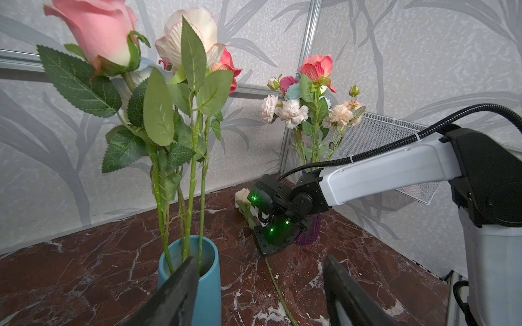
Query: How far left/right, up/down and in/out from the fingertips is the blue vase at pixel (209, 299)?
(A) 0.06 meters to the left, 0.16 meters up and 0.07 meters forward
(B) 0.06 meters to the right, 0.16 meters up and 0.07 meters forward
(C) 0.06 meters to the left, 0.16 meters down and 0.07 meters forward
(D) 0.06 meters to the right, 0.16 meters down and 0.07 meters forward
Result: C
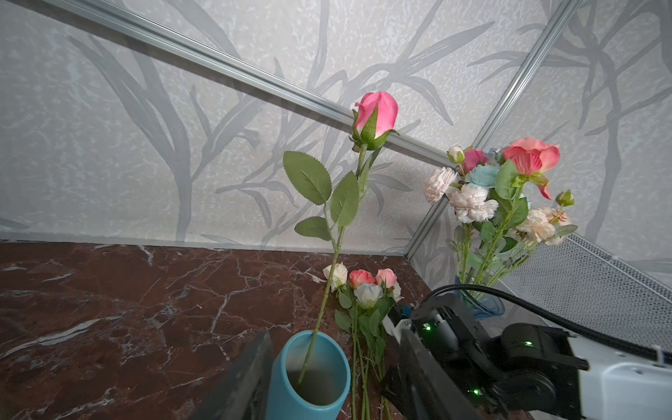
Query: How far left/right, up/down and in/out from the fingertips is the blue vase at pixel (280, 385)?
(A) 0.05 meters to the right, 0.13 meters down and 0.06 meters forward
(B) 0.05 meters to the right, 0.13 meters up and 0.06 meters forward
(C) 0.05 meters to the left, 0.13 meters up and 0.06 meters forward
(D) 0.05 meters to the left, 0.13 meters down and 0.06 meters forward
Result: D
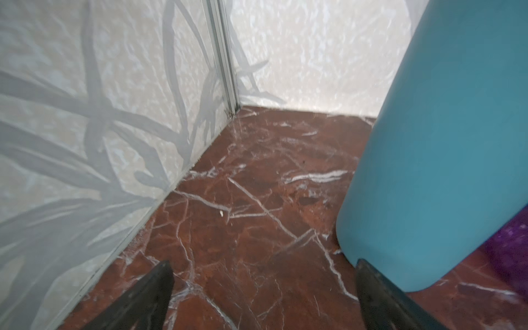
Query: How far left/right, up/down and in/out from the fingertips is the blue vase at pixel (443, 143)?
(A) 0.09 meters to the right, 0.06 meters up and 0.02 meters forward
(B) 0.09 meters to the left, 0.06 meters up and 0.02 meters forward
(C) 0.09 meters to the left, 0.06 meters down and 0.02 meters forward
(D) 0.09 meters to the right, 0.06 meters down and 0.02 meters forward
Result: A
